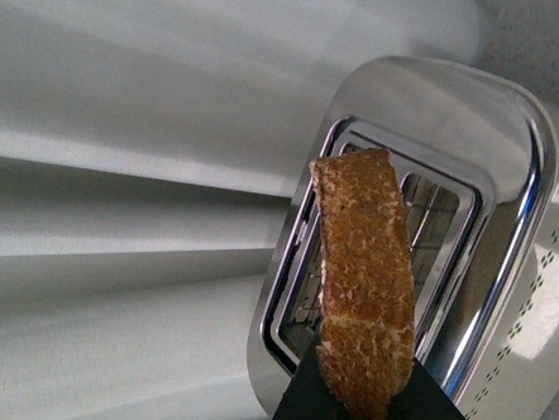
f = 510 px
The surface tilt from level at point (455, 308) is 6 deg.
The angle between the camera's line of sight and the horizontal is 37 deg.
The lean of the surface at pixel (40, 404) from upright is 3 deg.
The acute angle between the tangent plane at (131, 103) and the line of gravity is 1 deg.
